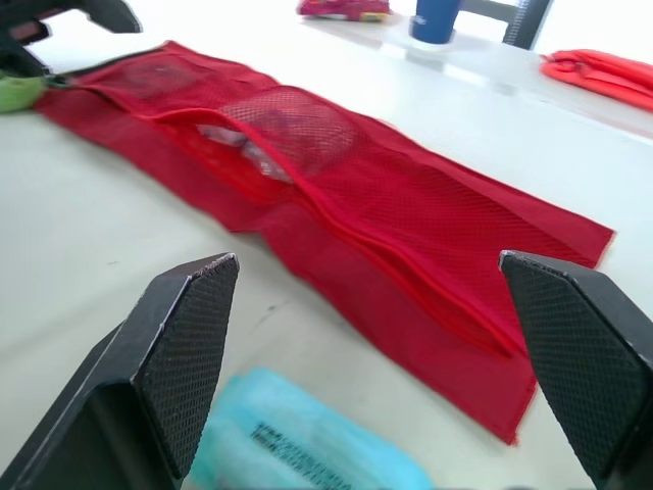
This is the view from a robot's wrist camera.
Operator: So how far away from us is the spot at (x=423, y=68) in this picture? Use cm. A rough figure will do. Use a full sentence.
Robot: From where the picture was taken, the spot at (x=423, y=68) is about 50 cm away.
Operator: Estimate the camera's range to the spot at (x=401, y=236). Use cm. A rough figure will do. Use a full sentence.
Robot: Judging by eye, the spot at (x=401, y=236) is 25 cm from the camera.
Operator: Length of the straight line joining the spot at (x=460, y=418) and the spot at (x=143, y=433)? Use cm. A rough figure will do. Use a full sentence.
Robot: The distance from the spot at (x=460, y=418) to the spot at (x=143, y=433) is 15 cm.
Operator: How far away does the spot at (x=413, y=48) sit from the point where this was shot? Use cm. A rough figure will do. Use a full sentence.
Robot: The camera is separated from the spot at (x=413, y=48) by 55 cm.
